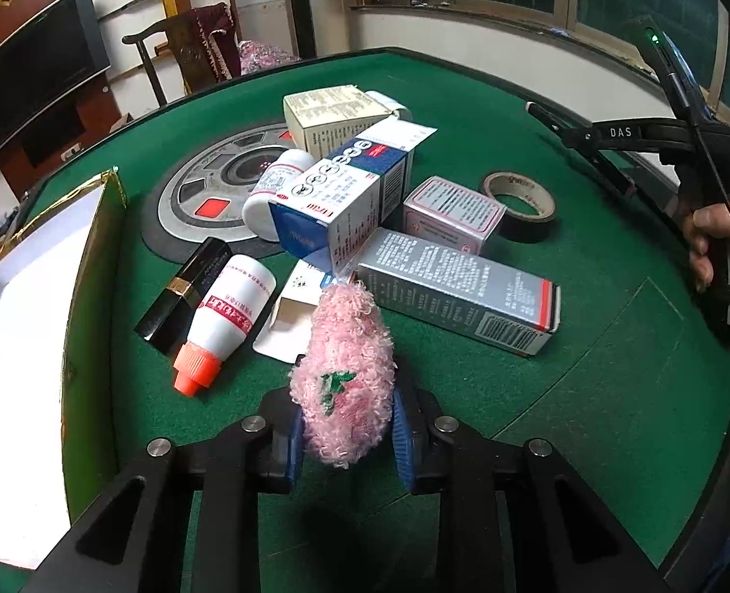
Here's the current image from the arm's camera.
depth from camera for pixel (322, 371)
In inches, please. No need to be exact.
~3in.

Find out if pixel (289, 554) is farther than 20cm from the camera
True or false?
False.

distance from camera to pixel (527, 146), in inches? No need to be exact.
~10in.

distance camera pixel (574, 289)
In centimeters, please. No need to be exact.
~16cm.

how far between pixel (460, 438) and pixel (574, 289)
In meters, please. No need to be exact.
~0.14m.

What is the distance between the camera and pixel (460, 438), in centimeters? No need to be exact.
~7cm.

